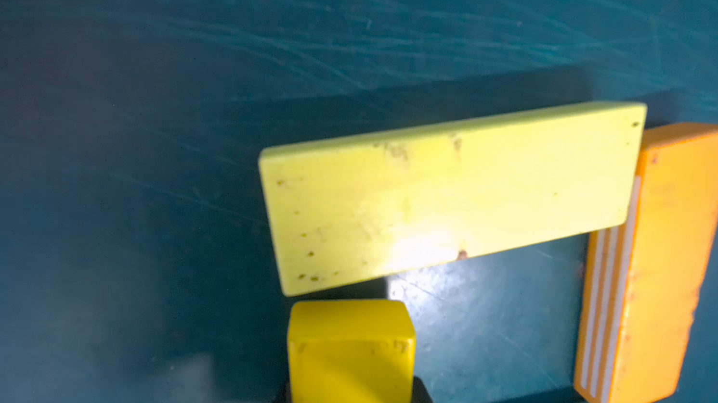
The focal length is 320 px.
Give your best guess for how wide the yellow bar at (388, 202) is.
The span of the yellow bar at (388, 202) from edge to edge is 2.9 cm.
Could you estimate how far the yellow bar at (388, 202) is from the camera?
Looking through the camera, the yellow bar at (388, 202) is about 7.0 cm away.
